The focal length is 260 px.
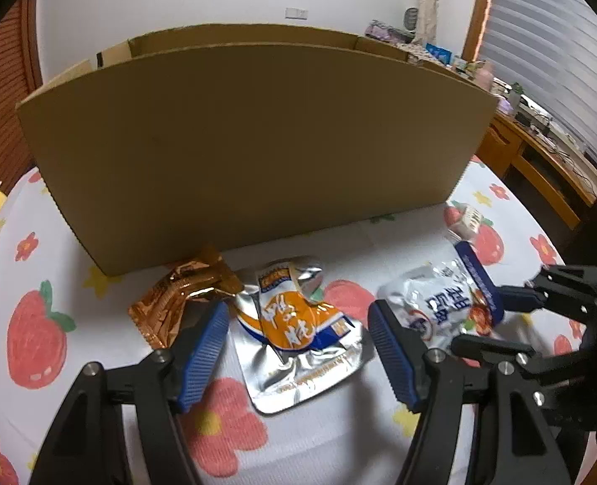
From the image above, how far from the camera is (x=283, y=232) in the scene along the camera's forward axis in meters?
0.17

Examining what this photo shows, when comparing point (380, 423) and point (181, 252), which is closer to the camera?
point (380, 423)

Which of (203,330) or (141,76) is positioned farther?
(203,330)

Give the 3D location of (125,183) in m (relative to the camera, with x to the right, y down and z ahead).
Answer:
(-0.077, -0.026, 0.093)

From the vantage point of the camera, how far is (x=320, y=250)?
172 mm

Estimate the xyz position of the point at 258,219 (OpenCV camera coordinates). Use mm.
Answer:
(-23, -13, 148)

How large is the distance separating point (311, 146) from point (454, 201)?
200 mm

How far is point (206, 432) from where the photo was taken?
9.2 centimetres

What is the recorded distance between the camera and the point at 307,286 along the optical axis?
14.4 centimetres

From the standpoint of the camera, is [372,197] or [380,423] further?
[372,197]

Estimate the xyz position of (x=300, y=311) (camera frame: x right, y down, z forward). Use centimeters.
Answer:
(0.1, 3.5, 12.7)

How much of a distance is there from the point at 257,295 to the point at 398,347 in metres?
0.08

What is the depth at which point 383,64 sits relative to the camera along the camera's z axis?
91mm

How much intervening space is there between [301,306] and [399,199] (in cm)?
12.0

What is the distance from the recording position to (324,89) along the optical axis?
9.4 centimetres

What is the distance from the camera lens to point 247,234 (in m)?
0.15

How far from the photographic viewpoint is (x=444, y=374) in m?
0.06

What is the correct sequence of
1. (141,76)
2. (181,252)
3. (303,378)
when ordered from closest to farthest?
(141,76) → (303,378) → (181,252)

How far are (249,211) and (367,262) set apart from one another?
0.09 meters

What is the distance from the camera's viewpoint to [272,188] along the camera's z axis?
132 mm

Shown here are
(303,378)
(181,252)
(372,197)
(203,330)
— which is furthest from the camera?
(372,197)

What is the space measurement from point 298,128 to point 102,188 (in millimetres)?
94

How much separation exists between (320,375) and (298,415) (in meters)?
0.02
